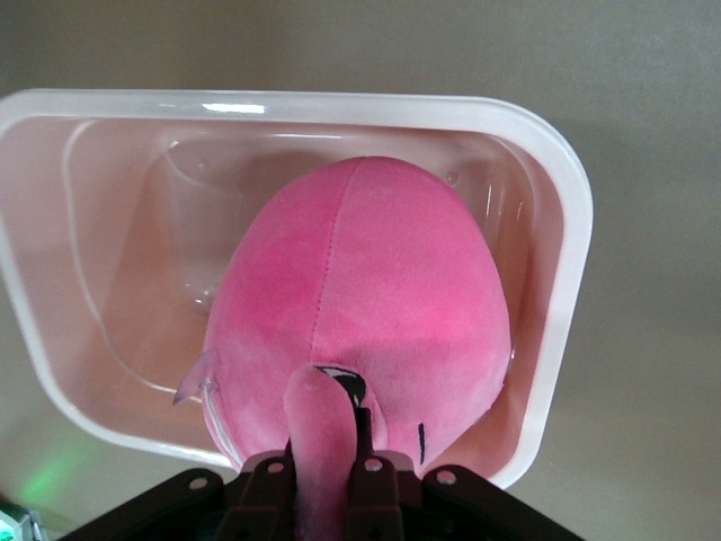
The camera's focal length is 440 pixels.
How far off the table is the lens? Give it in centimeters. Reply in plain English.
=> The camera is at 33.8 centimeters.
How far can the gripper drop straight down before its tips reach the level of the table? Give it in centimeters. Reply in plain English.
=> The tips are 21.7 centimeters up.
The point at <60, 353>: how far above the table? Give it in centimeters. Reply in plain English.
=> It's 12.8 centimeters up.
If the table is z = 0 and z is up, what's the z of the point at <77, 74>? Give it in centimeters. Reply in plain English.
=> It's 0.0 centimeters up.
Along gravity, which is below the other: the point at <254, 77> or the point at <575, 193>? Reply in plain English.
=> It's the point at <254, 77>.
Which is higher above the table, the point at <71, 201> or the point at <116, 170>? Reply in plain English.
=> The point at <71, 201> is higher.
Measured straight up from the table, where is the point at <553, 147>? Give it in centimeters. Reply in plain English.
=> It's 14.7 centimeters up.
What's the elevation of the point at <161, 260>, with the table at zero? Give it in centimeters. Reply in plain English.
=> It's 1.9 centimeters up.
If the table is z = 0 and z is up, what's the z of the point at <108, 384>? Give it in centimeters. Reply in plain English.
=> It's 11.0 centimeters up.
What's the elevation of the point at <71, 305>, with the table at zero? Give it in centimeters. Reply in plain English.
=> It's 10.8 centimeters up.
